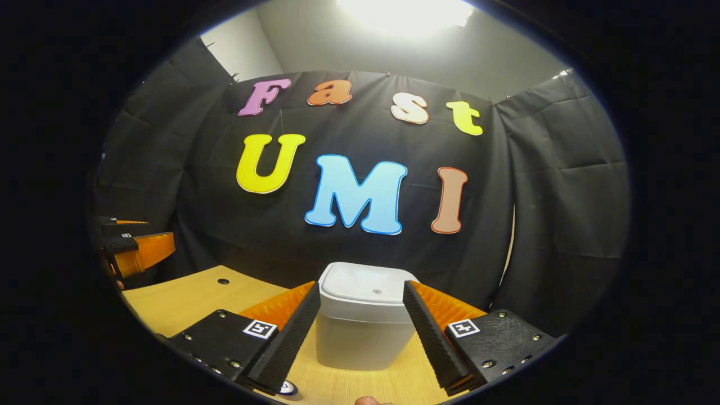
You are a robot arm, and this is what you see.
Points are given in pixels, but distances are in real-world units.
Determine the distance from the spot at (x=254, y=229) to the spot at (x=296, y=304). Answer: Just about 63.4 centimeters.
Determine whether the bin located at (x=360, y=326) is positioned at a distance of less than 40 centimeters from the camera. Answer: yep
Would the spot at (x=296, y=304) be farther from the viewpoint than the spot at (x=415, y=176)? Answer: nope
Depth to the spot at (x=307, y=113), please. Answer: Roughly 65.7 centimeters from the viewpoint.
Based on this photo, what's the distance between the spot at (x=307, y=113) and the bin located at (x=360, y=326)? Answer: roughly 84.4 centimeters
